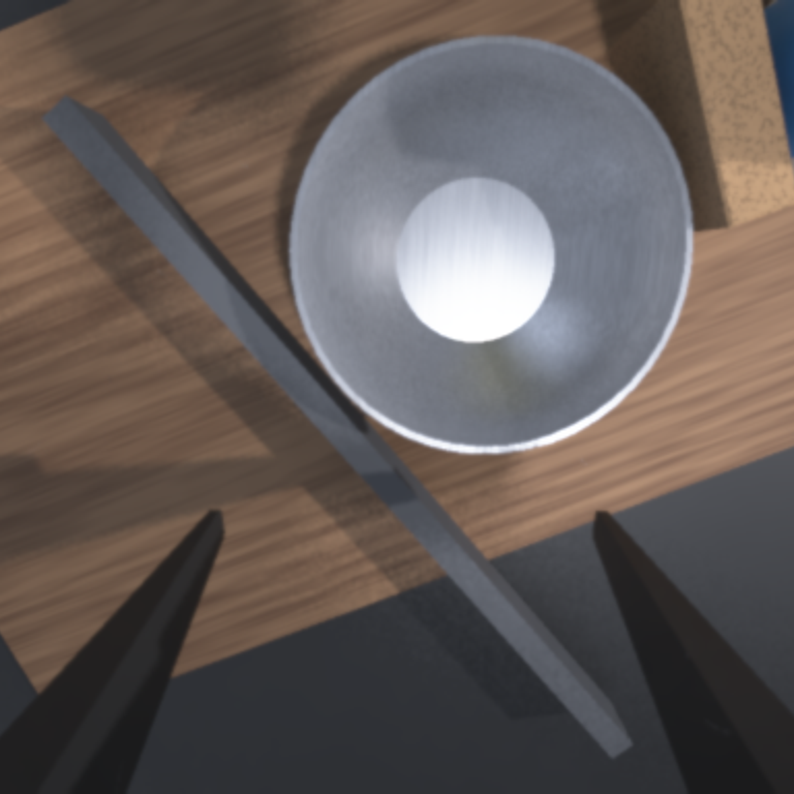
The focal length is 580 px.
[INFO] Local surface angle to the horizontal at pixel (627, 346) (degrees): 58
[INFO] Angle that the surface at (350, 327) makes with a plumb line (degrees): 41
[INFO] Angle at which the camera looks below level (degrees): 77
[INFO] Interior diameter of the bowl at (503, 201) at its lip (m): 0.100
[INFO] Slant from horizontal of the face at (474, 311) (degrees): 0
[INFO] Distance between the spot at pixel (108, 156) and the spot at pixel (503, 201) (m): 0.109
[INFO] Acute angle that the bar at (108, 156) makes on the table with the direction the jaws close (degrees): 51
